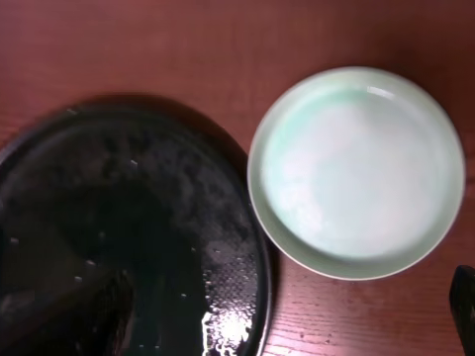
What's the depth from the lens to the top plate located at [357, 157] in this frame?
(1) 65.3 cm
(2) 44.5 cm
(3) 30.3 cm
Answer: (3)
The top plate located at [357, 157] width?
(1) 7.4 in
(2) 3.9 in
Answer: (1)
